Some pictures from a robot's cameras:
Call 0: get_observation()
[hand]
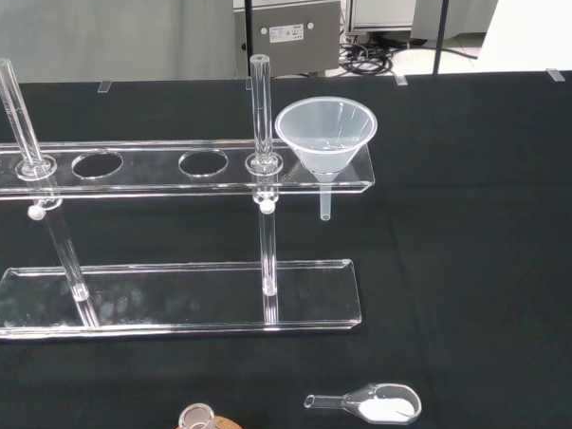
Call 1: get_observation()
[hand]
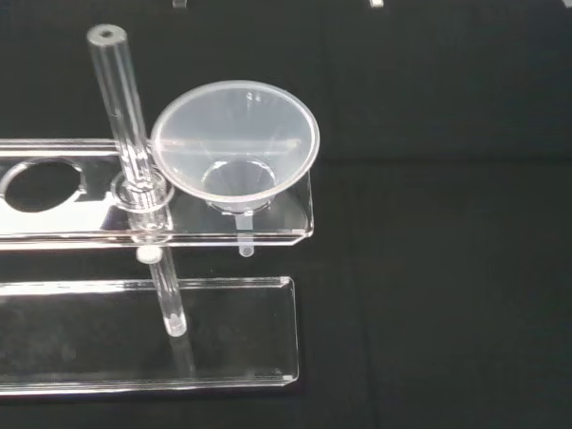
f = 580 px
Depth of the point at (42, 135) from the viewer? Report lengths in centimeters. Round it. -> The distance from the camera to the point at (42, 135) is 62 cm.
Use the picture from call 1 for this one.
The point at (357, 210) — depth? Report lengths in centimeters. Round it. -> The camera sees the point at (357, 210) at a depth of 57 cm.
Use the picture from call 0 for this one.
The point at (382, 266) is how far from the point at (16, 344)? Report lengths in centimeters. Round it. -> Taking depth into account, the point at (16, 344) and the point at (382, 266) are 41 cm apart.
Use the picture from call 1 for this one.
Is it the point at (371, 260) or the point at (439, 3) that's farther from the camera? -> Given the point at (371, 260) and the point at (439, 3), the farther one from the lens is the point at (439, 3).
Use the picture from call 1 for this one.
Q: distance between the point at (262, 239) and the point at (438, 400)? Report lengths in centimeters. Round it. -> The estimated distance from the point at (438, 400) to the point at (262, 239) is 23 cm.
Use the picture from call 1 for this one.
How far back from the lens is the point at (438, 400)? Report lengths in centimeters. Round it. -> The depth of the point at (438, 400) is 45 cm.
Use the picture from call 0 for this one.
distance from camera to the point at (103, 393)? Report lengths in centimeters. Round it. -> From where the picture was taken, the point at (103, 393) is about 56 cm away.
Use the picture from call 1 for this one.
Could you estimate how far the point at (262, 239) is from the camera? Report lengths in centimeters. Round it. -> The picture puts the point at (262, 239) at a depth of 32 cm.
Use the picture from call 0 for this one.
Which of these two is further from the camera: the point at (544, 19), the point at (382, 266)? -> Checking the point at (544, 19) against the point at (382, 266), the farther from the camera turns out to be the point at (544, 19).
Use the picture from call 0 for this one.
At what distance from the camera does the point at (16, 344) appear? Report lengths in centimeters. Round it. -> The z-distance from the camera to the point at (16, 344) is 61 cm.
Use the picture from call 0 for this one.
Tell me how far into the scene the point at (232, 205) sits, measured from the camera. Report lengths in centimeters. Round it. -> From the lens, the point at (232, 205) is about 78 cm away.
